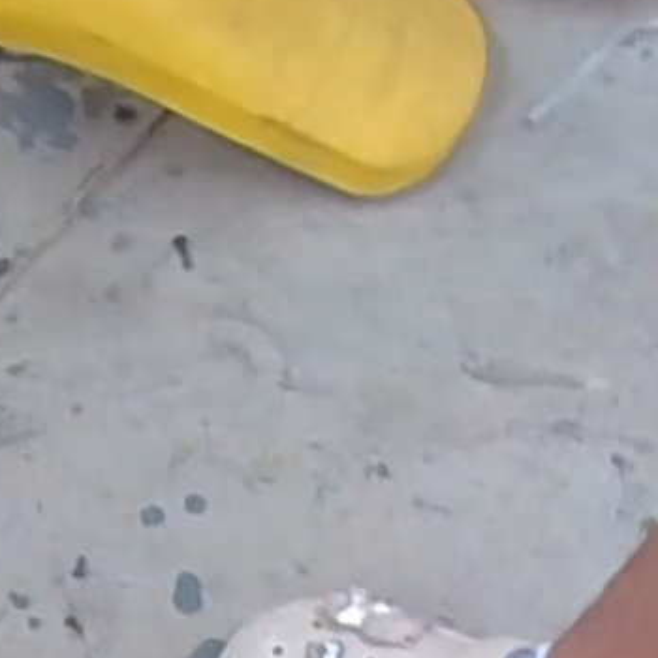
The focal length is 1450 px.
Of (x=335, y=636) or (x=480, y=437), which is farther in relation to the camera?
(x=480, y=437)

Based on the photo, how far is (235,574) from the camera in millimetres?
930

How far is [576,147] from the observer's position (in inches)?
48.44

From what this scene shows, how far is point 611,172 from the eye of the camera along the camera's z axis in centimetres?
120.8

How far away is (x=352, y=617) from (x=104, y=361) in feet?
0.966

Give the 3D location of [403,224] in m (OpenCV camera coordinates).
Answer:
(0.056, -0.079, 1.141)

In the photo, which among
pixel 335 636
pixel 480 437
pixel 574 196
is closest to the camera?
pixel 335 636

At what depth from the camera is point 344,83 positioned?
1110mm

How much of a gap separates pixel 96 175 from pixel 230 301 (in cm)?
16.8

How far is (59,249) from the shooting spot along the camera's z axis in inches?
43.46

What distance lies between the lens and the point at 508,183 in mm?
1163

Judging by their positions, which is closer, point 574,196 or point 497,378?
point 497,378

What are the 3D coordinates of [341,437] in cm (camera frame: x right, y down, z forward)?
(0.8, 7.4, 100.3)

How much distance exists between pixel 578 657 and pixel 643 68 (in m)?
0.728

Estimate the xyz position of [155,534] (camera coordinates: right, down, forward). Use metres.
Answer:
(-0.115, 0.136, 0.950)

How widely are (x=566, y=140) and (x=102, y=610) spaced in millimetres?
571

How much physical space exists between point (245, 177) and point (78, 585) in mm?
357

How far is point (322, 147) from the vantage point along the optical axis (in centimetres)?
111.2

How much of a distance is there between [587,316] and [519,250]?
79 millimetres

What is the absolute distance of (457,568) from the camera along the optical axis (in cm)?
96.1

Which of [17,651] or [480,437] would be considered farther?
[480,437]

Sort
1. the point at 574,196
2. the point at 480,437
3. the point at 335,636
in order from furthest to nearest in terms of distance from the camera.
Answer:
1. the point at 574,196
2. the point at 480,437
3. the point at 335,636

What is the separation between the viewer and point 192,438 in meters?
0.990
